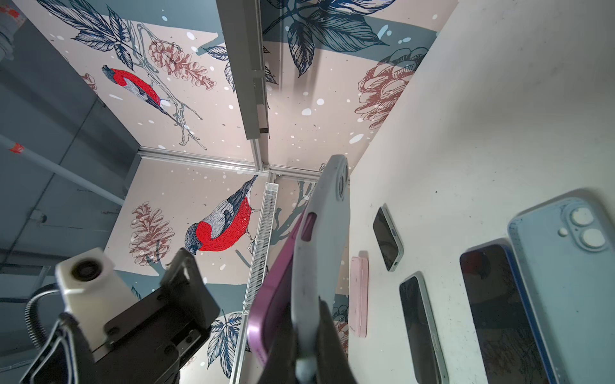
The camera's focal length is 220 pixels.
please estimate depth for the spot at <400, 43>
47.5 cm
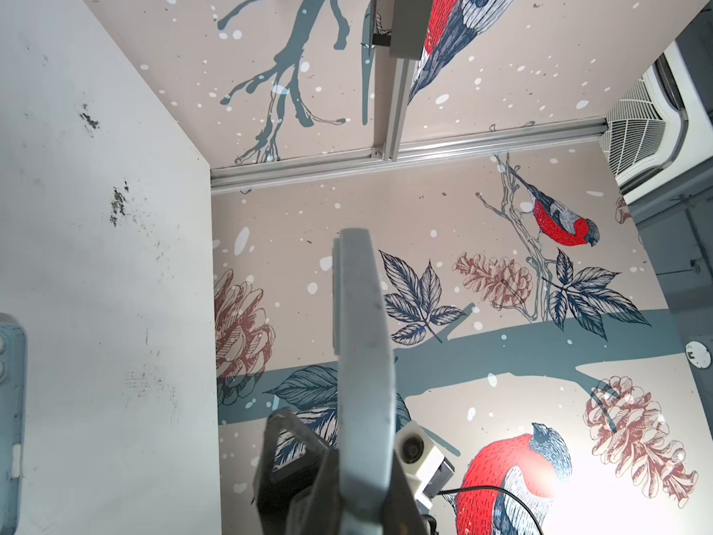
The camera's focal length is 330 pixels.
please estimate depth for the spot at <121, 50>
46.9 cm
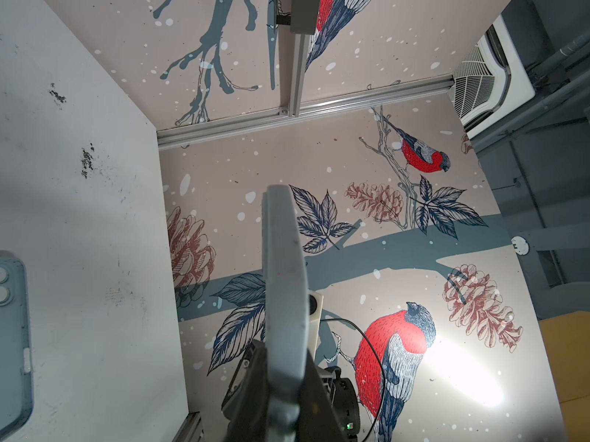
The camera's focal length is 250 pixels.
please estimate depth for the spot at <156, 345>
48.9 cm
